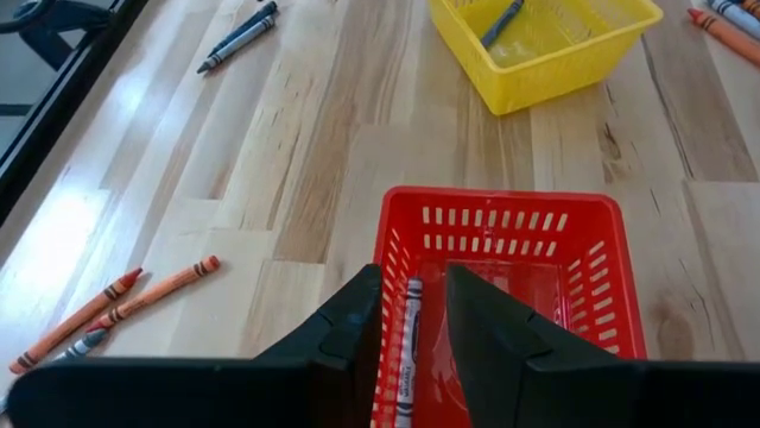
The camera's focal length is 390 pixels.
For alignment with the red basket at [539, 241], the direction of travel is right.
With respect to the fingers, the grey crayon at [254, 31] is located on the left.
The Euclidean distance from the gripper fingertips to the yellow basket at [571, 63] is 212 mm.
The gripper's remaining advance to be level with the grey crayon at [254, 31] is 314 mm.
